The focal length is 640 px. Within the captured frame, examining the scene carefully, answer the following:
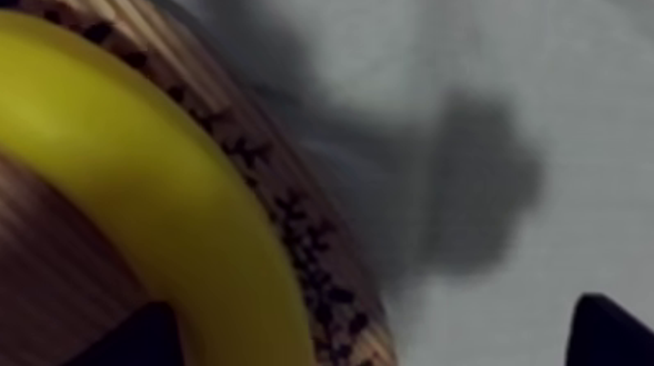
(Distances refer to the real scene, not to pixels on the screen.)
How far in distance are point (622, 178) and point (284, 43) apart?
0.410 ft

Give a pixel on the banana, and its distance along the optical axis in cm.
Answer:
(112,163), 11.9 cm

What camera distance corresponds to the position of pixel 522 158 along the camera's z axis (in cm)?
19.0

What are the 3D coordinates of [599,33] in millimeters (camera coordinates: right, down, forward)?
(87, -49, 190)

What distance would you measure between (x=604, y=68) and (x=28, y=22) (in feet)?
0.557

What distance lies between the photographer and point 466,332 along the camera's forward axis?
0.645ft

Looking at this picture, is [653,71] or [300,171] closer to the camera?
[300,171]

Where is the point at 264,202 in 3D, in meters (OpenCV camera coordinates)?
(-0.016, 0.005, 0.161)

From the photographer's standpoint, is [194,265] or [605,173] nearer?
[194,265]

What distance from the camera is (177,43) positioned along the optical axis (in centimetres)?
14.7

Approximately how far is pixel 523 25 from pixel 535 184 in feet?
0.164

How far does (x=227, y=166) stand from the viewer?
13.0cm

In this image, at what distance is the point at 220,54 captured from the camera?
15.1 centimetres

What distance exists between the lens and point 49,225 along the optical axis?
153 millimetres

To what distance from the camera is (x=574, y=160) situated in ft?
0.643

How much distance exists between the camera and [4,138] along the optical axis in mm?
120

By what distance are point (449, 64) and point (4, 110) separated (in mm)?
118

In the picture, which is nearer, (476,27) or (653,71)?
(476,27)
